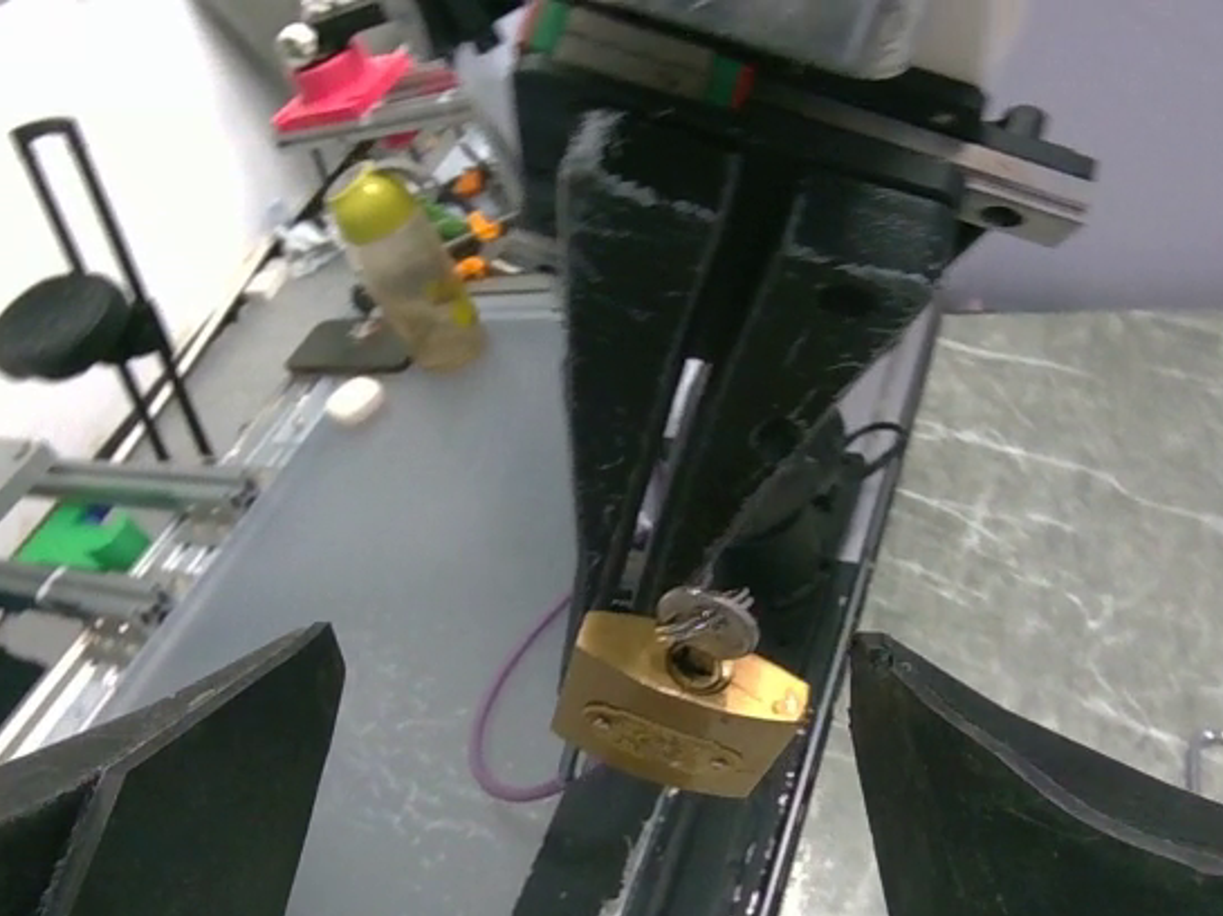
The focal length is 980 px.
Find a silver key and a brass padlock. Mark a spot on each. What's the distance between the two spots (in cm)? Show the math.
Silver key: pixel (707, 623), depth ≈ 15.2 cm
Brass padlock: pixel (687, 719), depth ≈ 15.1 cm
Gap across the image ≈ 1.5 cm
Depth gap = 15.2 - 15.1 = 0.1 cm
Total distance = √(gap across the image² + depth gap²) = √(1.5² + 0.1²) = 1.5 cm
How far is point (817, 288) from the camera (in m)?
0.131
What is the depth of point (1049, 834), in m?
0.078
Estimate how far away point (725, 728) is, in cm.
15.0
